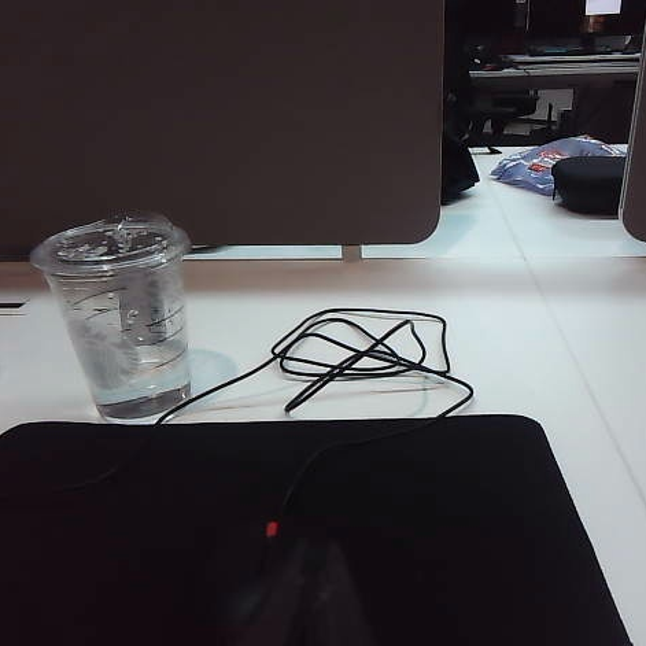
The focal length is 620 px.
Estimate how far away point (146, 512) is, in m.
0.34
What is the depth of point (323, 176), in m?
0.68
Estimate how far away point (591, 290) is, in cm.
64.5
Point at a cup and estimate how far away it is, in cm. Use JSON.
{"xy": [113, 270], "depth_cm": 37.4}
